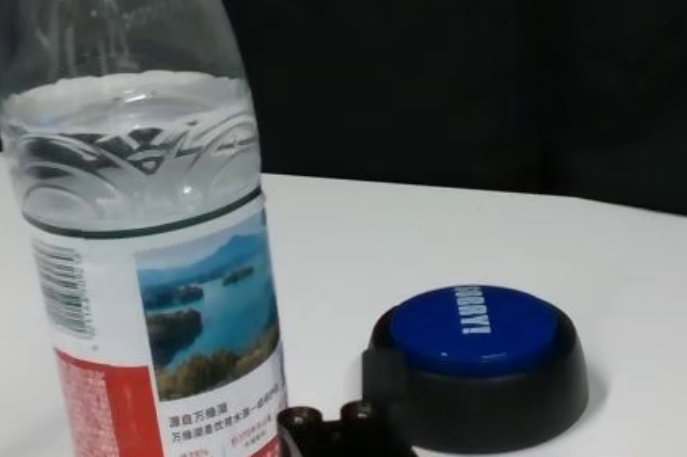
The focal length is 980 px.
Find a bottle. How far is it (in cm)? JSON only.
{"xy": [126, 119], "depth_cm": 22.6}
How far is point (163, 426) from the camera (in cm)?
25.4
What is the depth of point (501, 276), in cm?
50.6
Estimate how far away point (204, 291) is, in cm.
24.5
